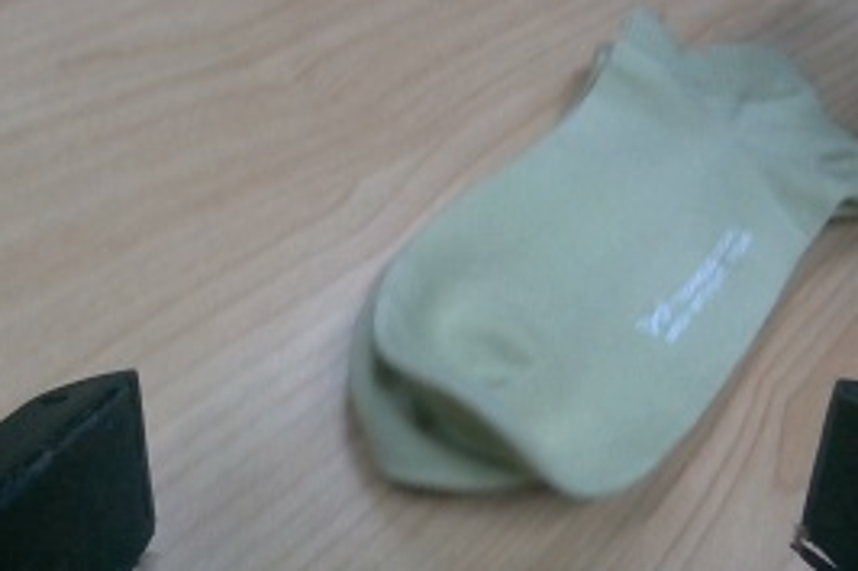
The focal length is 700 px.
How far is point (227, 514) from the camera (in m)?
0.14
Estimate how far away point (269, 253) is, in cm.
17.7
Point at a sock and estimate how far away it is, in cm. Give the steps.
Position in the image: (572, 304)
Endpoints: (495, 176), (715, 393)
Size in the image = sqrt((715 - 495)^2 + (393 - 176)^2) = 309 px
Actual size: about 7.7 cm
Depth = focal length * actual size / size in the image = 700 * 7.7 / 309 = 17.4 cm
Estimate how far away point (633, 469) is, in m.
0.15
